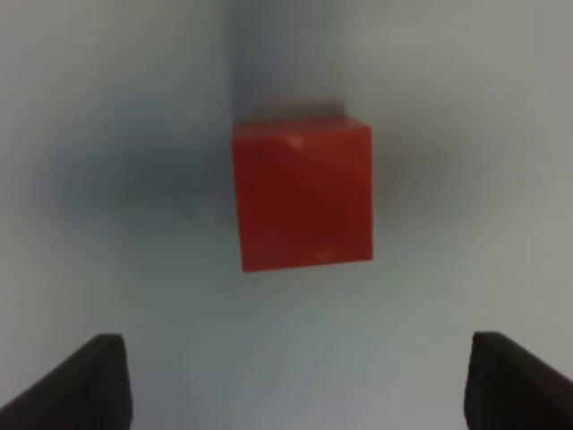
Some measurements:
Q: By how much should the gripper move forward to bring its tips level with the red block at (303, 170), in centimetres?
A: 5.1 cm from the fingertips.
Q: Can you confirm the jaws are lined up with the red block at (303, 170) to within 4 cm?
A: Yes.
